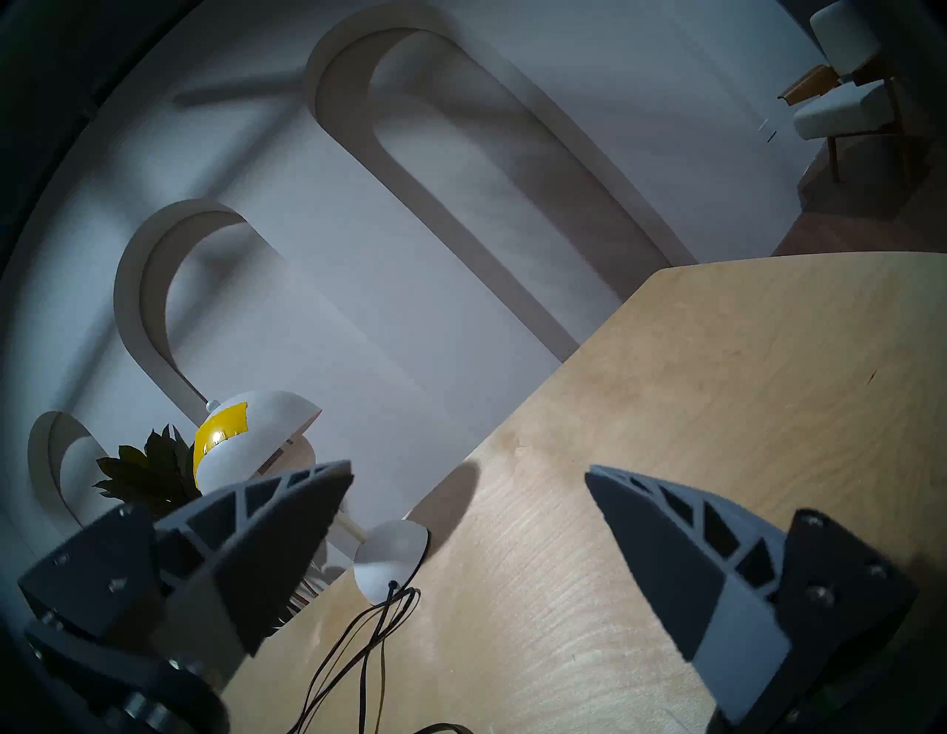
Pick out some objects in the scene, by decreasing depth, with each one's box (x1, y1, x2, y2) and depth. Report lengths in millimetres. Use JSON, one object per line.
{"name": "green potted plant", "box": [95, 424, 201, 519], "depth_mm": 1207}
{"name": "black cable", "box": [287, 581, 472, 734], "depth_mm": 385}
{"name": "white table lamp", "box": [194, 391, 429, 604], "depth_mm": 364}

